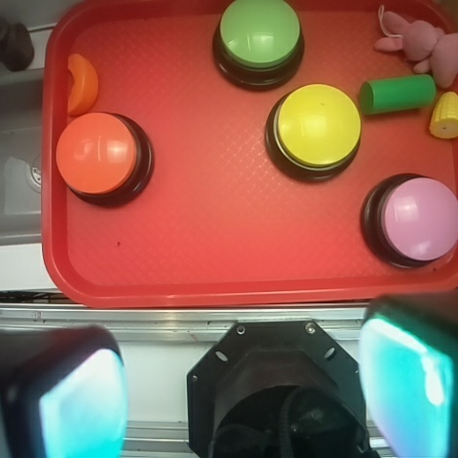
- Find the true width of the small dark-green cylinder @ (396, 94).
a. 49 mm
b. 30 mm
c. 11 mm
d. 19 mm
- b
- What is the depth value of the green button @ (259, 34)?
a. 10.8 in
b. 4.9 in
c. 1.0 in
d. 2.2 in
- a
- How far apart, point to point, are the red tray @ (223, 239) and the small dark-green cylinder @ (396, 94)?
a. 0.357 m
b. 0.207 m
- b
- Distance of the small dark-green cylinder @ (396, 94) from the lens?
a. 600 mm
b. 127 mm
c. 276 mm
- c
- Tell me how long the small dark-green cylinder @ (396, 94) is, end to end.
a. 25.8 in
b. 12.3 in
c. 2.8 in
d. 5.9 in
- c
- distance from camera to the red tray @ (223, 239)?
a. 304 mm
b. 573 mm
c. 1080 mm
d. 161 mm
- a
